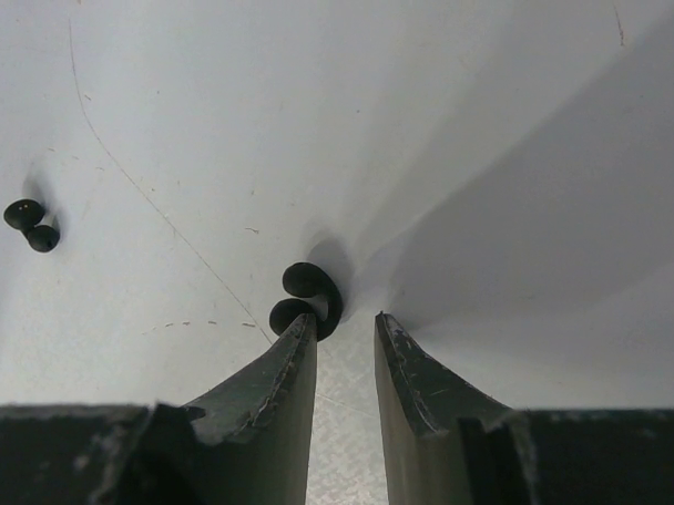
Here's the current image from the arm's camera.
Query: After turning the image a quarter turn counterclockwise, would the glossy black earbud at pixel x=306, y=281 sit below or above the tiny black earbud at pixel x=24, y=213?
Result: above
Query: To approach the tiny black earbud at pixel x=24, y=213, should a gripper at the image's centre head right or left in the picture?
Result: left
